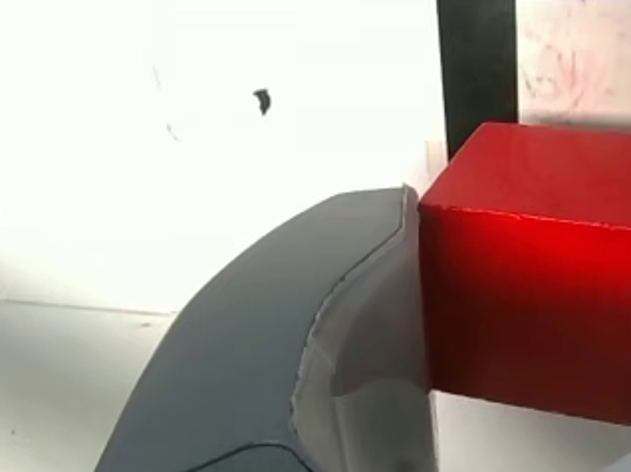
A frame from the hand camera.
Estimate depth: the spot at 552,221. Measure in inches.
Answer: 4.5 inches
camera to the spot at 243,399 longer than camera to the spot at 465,445?
Answer: no
How far is the spot at 534,72 from where the picture was taken? Measure in inches.
Answer: 6.9 inches
I want the one farther from the camera, the spot at 358,175 or the spot at 143,302.
Answer: the spot at 143,302
Looking at this photo, what's the depth of the spot at 503,80? Measure in inches.
Answer: 7.1 inches
